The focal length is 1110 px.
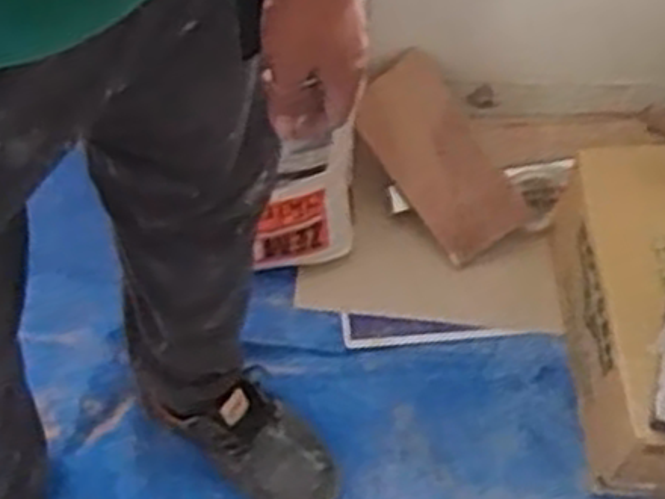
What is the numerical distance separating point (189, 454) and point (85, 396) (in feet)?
0.503

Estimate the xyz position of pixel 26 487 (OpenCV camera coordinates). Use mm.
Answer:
(-328, 254, 1201)

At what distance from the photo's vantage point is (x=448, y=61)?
1.460 m

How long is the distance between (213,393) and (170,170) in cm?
47.6

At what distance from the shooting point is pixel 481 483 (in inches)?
54.98

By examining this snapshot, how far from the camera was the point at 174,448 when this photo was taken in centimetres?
143.7

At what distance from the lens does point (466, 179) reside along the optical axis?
1497mm

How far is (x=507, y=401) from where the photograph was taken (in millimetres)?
1454

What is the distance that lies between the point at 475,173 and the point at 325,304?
273 mm

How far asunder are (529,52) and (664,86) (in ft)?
0.670

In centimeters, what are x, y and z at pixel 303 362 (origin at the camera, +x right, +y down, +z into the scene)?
(-4.0, 15.0, 149.8)

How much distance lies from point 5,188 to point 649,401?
0.750 m

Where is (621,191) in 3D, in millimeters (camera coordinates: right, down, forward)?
(344, -70, 1317)

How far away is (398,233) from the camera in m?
1.565

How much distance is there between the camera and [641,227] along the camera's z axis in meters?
1.304

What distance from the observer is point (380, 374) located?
1483mm

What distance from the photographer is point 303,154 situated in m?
1.361

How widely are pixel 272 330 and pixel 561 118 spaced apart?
51.5 centimetres
